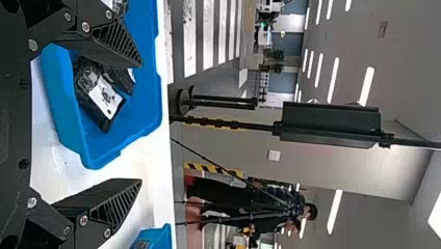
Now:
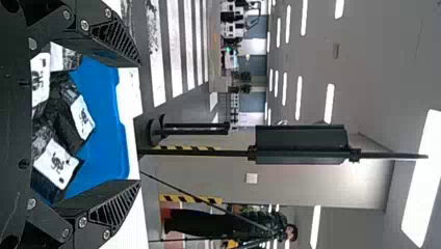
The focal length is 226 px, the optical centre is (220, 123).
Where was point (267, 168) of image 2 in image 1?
[292, 146]
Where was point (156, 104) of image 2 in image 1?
[186, 75]
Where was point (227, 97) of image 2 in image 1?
[257, 75]
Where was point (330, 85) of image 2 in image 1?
[369, 69]
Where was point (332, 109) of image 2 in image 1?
[368, 95]
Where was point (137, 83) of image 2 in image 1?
[170, 52]
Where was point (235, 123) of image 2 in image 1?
[263, 103]
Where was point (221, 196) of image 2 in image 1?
[242, 169]
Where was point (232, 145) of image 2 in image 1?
[257, 121]
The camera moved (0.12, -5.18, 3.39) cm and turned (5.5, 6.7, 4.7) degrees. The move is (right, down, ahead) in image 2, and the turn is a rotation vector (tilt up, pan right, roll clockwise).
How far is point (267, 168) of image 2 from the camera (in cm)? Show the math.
Match in image 1: (292, 146)
Lens distortion: small
Corrected for the turn = (292, 146) rotated by (-5.5, -6.7, -4.7) degrees = (267, 162)
Disparity in y = 162 - 168 = -6 px, too small to triangulate
Depth by eye: about 259.6 cm
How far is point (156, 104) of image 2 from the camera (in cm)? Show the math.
Match in image 1: (186, 75)
Lens distortion: small
Corrected for the turn = (186, 75) rotated by (-5.5, -6.7, -4.7) degrees = (156, 100)
Disparity in y = 100 - 104 = -4 px, too small to triangulate
Depth by eye: about 279.4 cm
